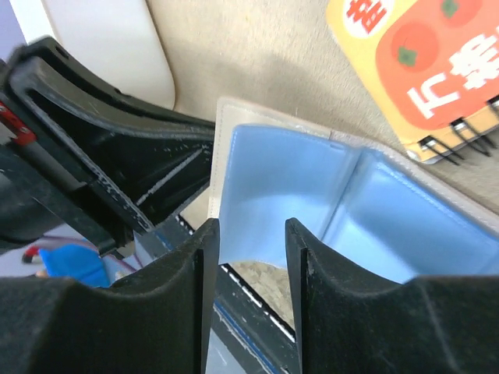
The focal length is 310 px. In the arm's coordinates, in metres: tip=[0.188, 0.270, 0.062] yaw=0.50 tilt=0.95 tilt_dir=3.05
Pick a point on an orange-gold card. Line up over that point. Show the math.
Orange-gold card: at (423, 56)
Spot straight below the gripper: (286, 208)
Gap right in the picture ≈ 0.050 m
Gap up in the picture ≈ 0.075 m
Picture right, in the arm's axes = (cos(yaw), sin(yaw)) = (cos(0.50), sin(0.50)) = (0.878, 0.479)
Picture up, in the arm's axes = (-sin(yaw), cos(yaw)) = (-0.479, 0.878)
Move = gap right · picture right + gap up · picture up = 0.050 · (0.878, 0.479) + 0.075 · (-0.479, 0.878) = (0.008, 0.090) m
Goal = tip + move = (0.188, 0.270) + (0.008, 0.090) = (0.196, 0.360) m
Distance to move = √(0.008² + 0.090²) = 0.090 m
Already lined up (within 0.02 m)? 0.090 ≥ 0.02, so no
